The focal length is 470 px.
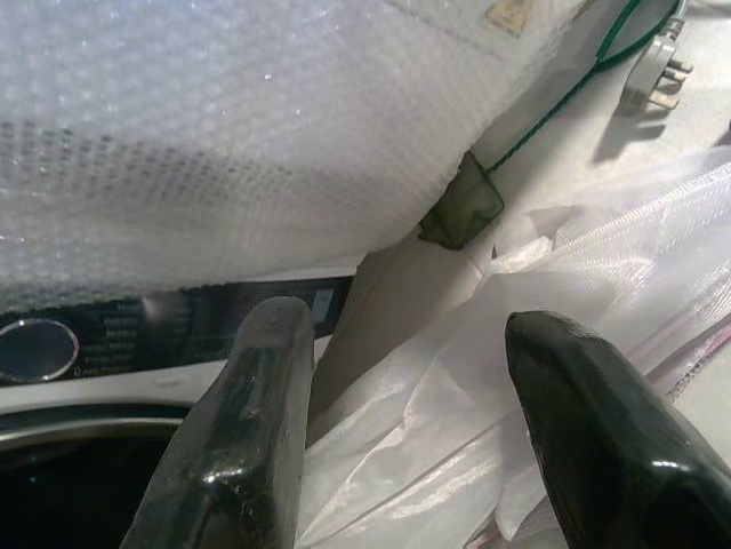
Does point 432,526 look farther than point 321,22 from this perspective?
Yes

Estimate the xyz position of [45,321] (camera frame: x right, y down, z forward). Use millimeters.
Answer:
(-207, 31, 294)

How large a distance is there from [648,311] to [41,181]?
35.5 centimetres

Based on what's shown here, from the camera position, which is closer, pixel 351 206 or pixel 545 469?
pixel 545 469

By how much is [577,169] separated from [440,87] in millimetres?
182

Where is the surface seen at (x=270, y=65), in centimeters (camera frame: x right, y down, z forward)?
(-4.8, -10.2, 22.5)

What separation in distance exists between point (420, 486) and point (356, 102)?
33.5cm

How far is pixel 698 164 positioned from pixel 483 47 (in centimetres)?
17.5

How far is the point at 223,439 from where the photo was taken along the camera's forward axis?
59 mm

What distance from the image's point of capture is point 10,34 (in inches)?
6.68

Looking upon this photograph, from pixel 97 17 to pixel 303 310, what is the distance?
16.4 centimetres

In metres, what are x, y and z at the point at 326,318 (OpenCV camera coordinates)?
(-0.047, 0.049, 0.514)

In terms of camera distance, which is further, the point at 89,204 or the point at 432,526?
the point at 432,526

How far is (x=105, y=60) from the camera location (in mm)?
188

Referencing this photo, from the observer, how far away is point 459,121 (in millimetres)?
329

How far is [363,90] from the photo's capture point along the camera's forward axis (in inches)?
10.52

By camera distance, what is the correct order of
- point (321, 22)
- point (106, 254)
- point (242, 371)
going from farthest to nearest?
point (106, 254), point (321, 22), point (242, 371)

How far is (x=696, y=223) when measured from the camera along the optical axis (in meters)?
0.301

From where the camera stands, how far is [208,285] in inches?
14.07

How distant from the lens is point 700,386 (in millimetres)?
299

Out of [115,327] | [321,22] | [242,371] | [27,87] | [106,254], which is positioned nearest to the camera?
[242,371]

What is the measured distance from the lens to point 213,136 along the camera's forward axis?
0.237 meters

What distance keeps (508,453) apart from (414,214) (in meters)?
0.212
